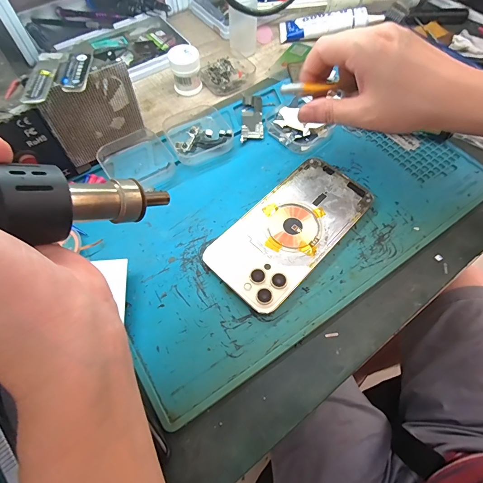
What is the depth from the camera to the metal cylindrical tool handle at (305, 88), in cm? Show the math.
Opposite edges: (280, 88), (336, 88)
Real span across the view ≈ 4.9 cm
Apparent span = 336 − 280 = 56 px
Focal length ≈ 310 px
Depth = focal length × real span / apparent span = 310 × 4.9 / 56 = 27.1 cm
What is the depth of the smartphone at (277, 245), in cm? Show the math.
Opposite edges: (339, 171), (230, 288)
Real span across the view ≈ 14.5 cm
Apparent span = √((339 − 230)² + (288 − 171)²) = 160 px
Depth = focal length × real span / apparent span = 310 × 14.5 / 160 = 28.1 cm
